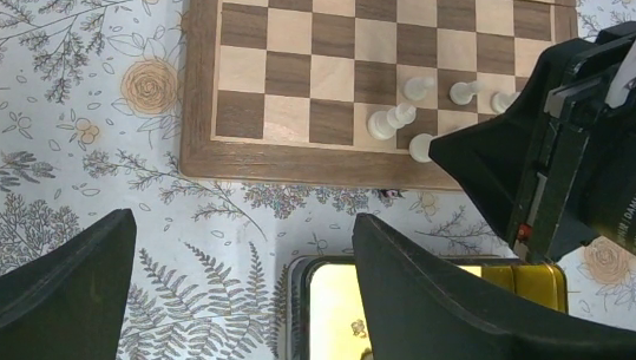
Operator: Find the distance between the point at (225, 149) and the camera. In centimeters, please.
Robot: 31.9 centimeters.
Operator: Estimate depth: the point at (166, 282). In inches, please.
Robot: 12.8 inches.
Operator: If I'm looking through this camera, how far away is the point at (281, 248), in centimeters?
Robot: 35.0 centimeters.
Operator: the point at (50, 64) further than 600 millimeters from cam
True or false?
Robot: False.
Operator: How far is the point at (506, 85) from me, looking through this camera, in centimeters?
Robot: 38.2 centimeters.
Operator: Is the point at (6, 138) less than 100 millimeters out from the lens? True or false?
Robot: False.
